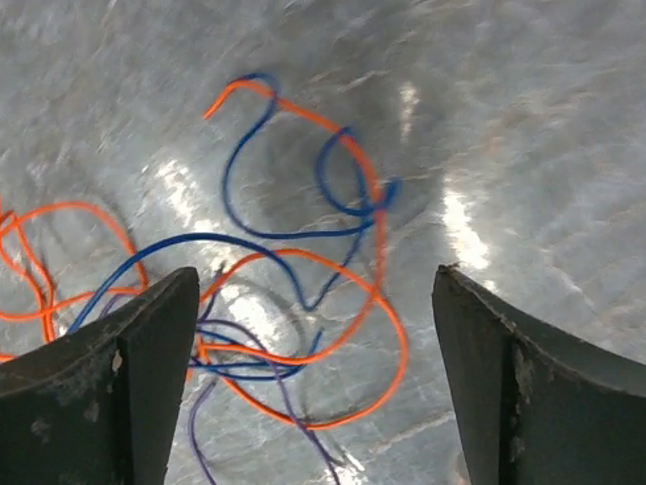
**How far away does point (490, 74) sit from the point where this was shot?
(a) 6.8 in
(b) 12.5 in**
a

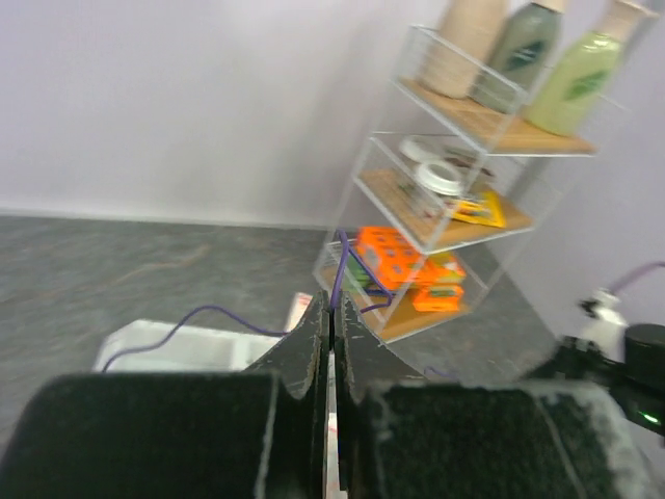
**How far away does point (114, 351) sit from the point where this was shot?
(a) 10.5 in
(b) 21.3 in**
b

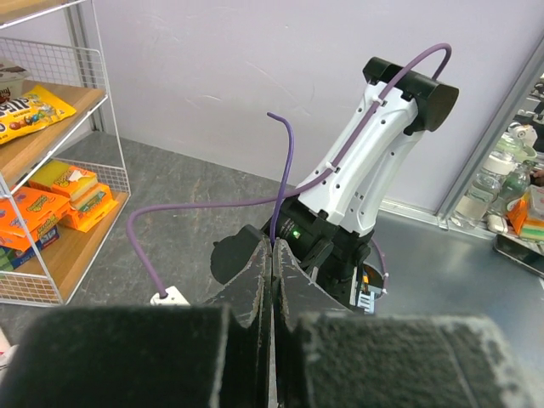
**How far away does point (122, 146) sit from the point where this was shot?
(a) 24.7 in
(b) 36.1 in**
b

